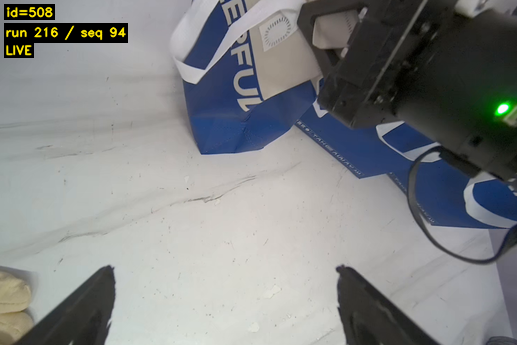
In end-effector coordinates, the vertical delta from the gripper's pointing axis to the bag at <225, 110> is 0.3 centimeters up.
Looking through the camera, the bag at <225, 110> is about 26.3 centimeters away.
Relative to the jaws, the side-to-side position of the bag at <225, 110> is 0.3 centimeters to the left.
